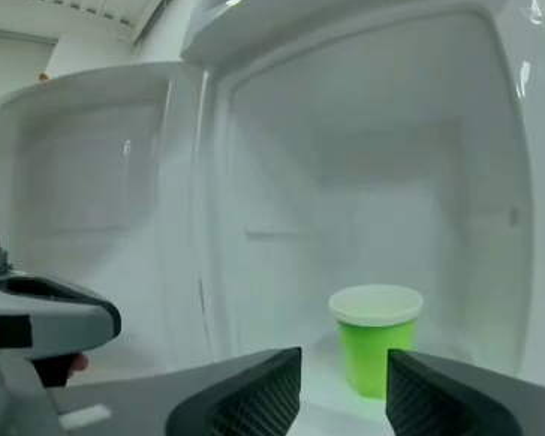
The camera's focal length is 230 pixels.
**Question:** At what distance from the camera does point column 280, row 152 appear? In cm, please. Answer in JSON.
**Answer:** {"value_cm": 27.0}

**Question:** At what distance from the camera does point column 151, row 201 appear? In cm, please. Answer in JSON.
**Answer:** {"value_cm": 23.5}

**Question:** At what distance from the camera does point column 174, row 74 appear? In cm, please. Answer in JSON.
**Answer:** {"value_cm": 21.9}

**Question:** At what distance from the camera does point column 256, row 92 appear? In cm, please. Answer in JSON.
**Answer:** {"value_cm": 22.1}

